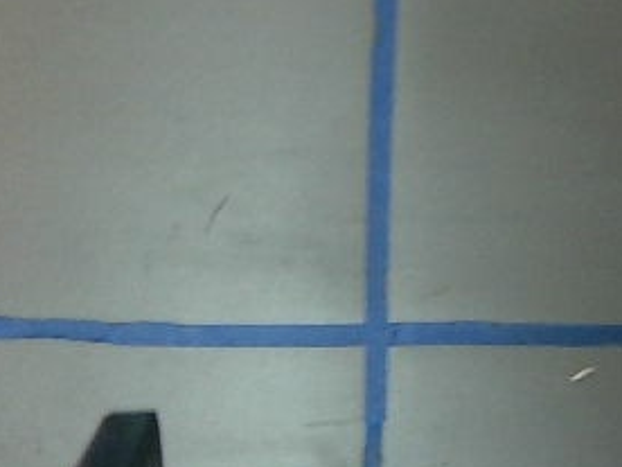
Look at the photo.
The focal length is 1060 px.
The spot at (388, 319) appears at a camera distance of 448 mm.
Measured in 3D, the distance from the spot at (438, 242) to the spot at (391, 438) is 88 mm.
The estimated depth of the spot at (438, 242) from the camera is 439 mm.
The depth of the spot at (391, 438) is 457 mm.
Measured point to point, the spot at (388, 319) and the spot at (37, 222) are 154 mm apart.
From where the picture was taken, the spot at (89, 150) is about 448 mm away.
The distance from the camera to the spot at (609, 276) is 434 mm.
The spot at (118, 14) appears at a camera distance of 437 mm.
